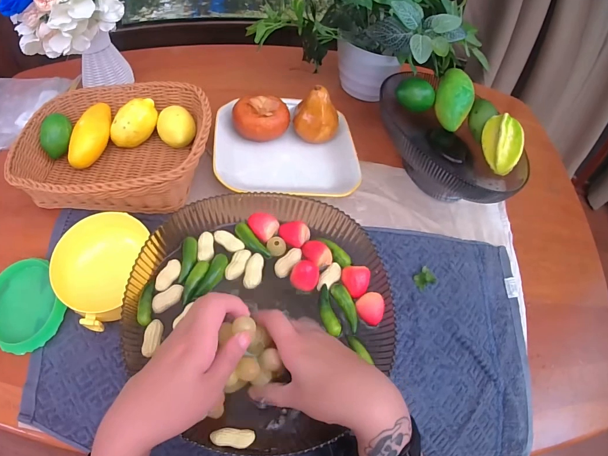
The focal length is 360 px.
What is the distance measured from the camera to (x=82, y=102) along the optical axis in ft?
1.58

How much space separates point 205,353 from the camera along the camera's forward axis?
25.1 cm

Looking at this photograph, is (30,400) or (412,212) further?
(412,212)

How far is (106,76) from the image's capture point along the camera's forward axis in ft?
1.79

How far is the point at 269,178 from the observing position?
19.65 inches

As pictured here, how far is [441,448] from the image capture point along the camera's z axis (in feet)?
1.17

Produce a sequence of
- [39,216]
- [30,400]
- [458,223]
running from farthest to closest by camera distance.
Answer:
[458,223] → [39,216] → [30,400]

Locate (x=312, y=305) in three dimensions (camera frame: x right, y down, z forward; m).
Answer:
(0.010, 0.078, 0.365)

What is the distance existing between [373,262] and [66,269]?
1.121ft

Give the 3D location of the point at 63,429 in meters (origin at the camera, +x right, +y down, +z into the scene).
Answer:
(-0.258, 0.228, 0.287)

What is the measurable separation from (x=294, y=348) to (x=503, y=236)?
1.407ft

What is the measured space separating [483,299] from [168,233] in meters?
0.43

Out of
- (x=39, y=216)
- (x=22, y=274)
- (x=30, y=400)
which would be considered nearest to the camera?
(x=30, y=400)

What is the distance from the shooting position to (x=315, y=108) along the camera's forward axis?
0.50 m

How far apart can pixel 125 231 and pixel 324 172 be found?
0.933 ft

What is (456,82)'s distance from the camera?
52.0 cm

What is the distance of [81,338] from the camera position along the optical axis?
13.59 inches

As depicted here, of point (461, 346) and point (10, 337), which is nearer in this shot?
point (10, 337)

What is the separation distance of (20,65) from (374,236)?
1.15 m

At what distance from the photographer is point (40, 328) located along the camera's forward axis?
0.33 m

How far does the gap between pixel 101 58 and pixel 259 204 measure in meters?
0.44

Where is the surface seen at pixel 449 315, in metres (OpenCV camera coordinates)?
(0.201, 0.104, 0.441)
